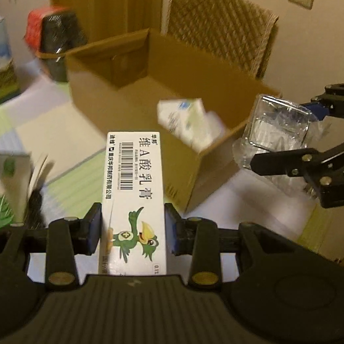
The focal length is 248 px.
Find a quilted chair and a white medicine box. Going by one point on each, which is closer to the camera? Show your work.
Quilted chair: at (222, 27), depth ≈ 70.8 cm
White medicine box: at (134, 189), depth ≈ 15.4 cm
Comparison: 15.4 < 70.8
Answer: white medicine box
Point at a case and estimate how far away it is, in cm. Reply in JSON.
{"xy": [277, 123], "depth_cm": 18.5}
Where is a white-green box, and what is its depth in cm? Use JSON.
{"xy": [189, 123], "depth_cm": 35.7}
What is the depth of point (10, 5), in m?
0.763
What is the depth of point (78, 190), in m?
0.363
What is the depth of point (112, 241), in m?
0.136
